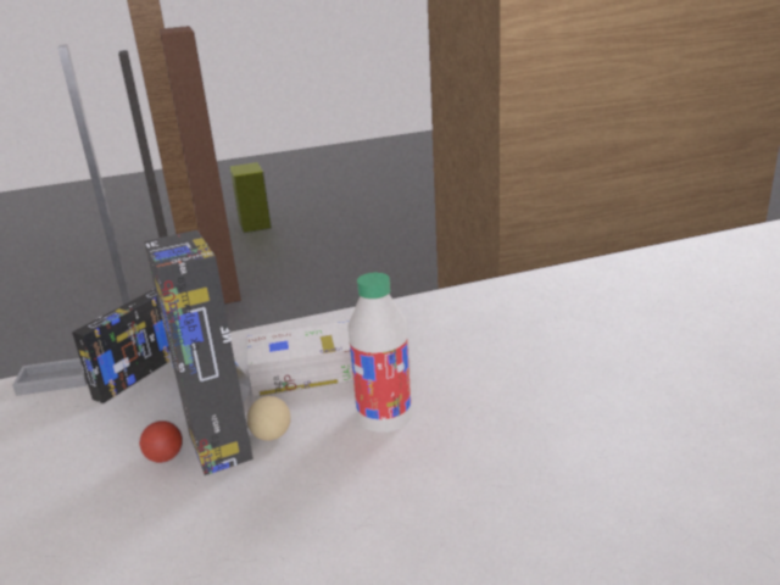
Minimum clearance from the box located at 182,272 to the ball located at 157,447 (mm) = 8
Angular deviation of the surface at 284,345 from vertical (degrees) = 90
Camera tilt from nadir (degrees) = 64
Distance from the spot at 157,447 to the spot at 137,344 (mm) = 181
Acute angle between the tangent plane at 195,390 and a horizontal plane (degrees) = 90
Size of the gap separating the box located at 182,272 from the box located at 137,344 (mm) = 128
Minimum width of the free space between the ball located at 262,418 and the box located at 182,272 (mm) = 5
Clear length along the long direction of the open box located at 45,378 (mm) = 70
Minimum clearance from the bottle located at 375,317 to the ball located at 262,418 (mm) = 66
